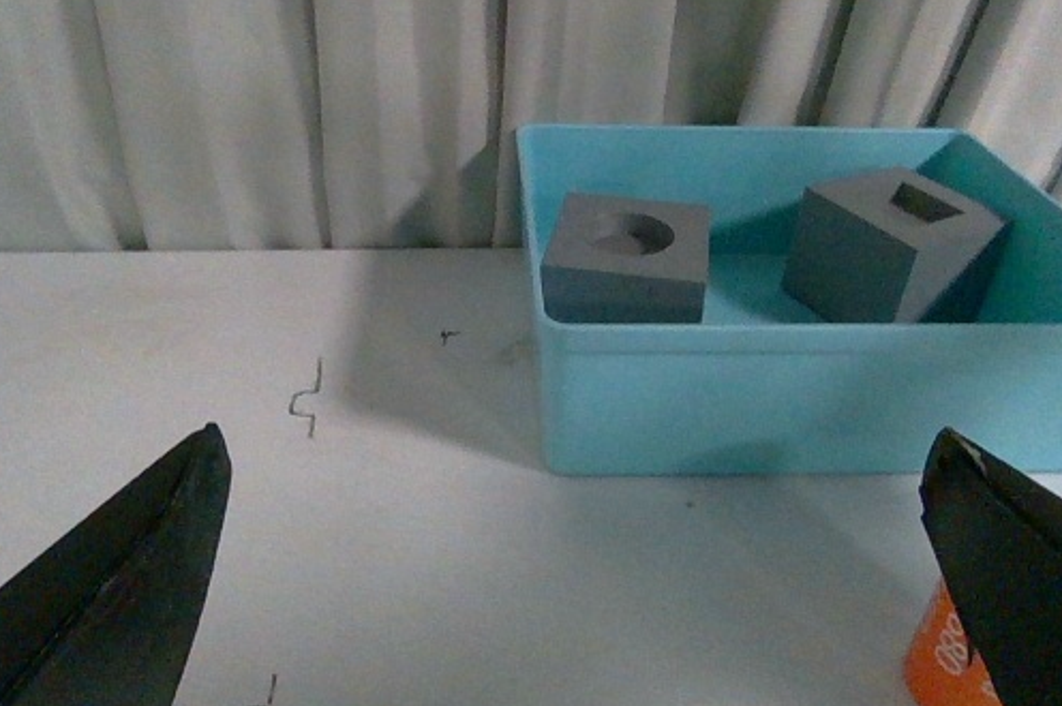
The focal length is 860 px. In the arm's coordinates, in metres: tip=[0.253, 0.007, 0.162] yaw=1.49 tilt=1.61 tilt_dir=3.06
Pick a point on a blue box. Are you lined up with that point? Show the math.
Blue box: at (754, 390)
Going straight down, the gripper lands: below the picture
Offset right in the picture ≈ 0.129 m
Offset up in the picture ≈ 0.249 m
Picture right, in the arm's axes = (cos(yaw), sin(yaw)) = (cos(1.49), sin(1.49)) = (0.081, 0.997)
Picture up, in the arm's axes = (-sin(yaw), cos(yaw)) = (-0.997, 0.081)
Move = offset right × picture right + offset up × picture up = 0.129 × (0.081, 0.997) + 0.249 × (-0.997, 0.081) = (-0.238, 0.149) m
Target = tip + move = (0.253, 0.007) + (-0.238, 0.149) = (0.015, 0.156) m
Distance to move = √((-0.238)² + 0.149²) = 0.281 m
Lined up (within 0.02 m)? 0.281 ≥ 0.02, so no
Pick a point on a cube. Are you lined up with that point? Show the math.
Cube: at (626, 262)
Going straight down, the gripper lands: below the picture
Offset right in the picture ≈ 0.076 m
Offset up in the picture ≈ 0.322 m
Picture right, in the arm's axes = (cos(yaw), sin(yaw)) = (cos(1.49), sin(1.49)) = (0.081, 0.997)
Picture up, in the arm's axes = (-sin(yaw), cos(yaw)) = (-0.997, 0.081)
Move = offset right × picture right + offset up × picture up = 0.076 × (0.081, 0.997) + 0.322 × (-0.997, 0.081) = (-0.315, 0.102) m
Target = tip + move = (0.253, 0.007) + (-0.315, 0.102) = (-0.062, 0.109) m
Distance to move = √((-0.315)² + 0.102²) = 0.331 m
Lined up (within 0.02 m)? 0.331 ≥ 0.02, so no
